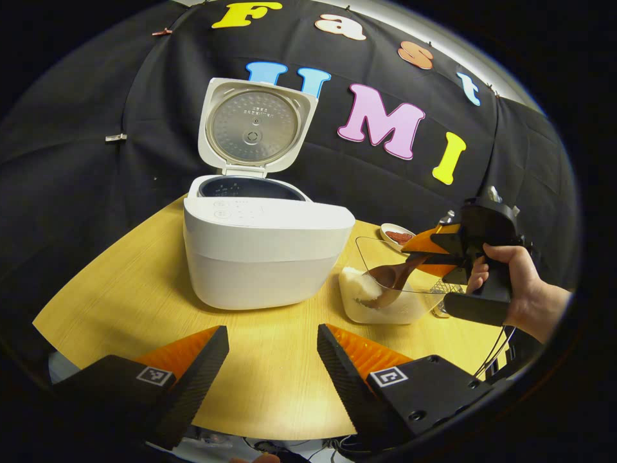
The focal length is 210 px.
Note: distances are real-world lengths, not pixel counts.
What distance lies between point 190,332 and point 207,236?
171 millimetres

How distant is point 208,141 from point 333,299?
0.443 m

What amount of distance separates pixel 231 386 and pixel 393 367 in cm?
21.3

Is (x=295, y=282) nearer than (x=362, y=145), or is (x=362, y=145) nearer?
(x=295, y=282)

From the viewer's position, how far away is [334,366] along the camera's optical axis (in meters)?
0.101

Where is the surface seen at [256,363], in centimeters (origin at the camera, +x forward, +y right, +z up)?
(21.5, -6.0, -19.9)

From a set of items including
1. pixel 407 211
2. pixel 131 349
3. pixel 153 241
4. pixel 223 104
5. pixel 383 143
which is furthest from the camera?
pixel 407 211

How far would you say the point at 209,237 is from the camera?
7.40 inches

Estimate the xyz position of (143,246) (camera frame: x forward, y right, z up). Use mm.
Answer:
(335, -348, -36)

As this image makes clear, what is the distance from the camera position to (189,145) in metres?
0.659

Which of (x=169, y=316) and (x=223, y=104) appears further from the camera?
(x=223, y=104)

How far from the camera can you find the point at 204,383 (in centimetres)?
7.3

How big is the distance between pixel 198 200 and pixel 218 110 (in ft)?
0.886

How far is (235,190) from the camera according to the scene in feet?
1.400

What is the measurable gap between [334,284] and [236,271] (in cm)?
25.7

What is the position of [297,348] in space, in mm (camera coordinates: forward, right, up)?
(257, -8, -195)

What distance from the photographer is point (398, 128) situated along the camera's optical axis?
0.692m

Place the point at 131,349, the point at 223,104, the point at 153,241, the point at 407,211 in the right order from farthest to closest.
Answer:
1. the point at 407,211
2. the point at 153,241
3. the point at 223,104
4. the point at 131,349

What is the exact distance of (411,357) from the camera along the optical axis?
278 millimetres

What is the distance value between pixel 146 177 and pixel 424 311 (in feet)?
3.485

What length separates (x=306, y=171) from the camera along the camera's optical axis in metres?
0.774

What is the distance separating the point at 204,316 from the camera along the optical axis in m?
0.256

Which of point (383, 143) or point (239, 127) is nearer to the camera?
point (239, 127)
